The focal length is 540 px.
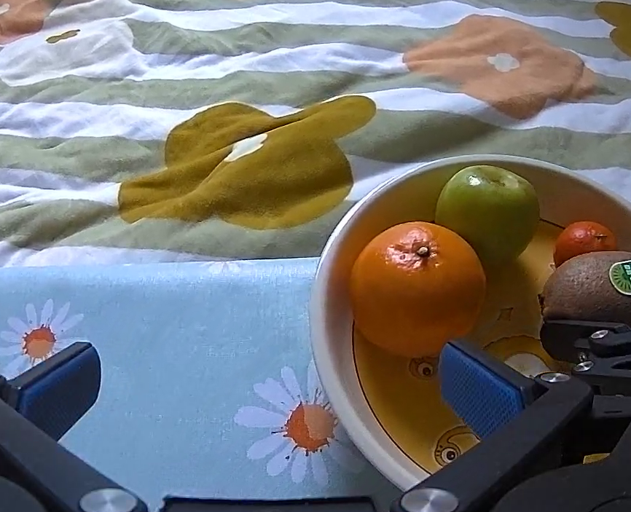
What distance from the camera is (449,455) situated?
0.215m

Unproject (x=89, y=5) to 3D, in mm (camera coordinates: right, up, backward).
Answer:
(-404, 453, -849)

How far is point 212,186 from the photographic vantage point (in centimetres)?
56.3

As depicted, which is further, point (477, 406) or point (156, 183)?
point (156, 183)

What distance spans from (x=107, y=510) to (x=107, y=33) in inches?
34.97

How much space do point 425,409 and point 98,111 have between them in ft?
2.071

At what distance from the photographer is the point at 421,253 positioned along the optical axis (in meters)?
0.223

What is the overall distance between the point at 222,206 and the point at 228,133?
0.129 m

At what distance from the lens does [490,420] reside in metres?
0.115

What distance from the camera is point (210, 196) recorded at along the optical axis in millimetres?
554

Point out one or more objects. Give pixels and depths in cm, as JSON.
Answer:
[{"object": "bowl", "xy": [336, 302], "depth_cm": 23.7}, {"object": "striped flowered quilt", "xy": [205, 61], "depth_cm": 75.4}, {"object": "kiwi", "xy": [605, 291], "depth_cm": 21.0}, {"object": "light blue daisy cloth", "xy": [160, 330], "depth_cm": 26.3}]

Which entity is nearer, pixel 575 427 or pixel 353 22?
pixel 575 427

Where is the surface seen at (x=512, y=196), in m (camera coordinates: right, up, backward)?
(0.094, 0.027, -0.246)

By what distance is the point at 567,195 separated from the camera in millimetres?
281

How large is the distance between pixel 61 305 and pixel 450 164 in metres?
0.223

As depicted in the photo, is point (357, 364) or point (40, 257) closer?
point (357, 364)

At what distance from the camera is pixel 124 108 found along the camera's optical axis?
2.255ft

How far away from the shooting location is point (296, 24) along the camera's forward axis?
79.8cm
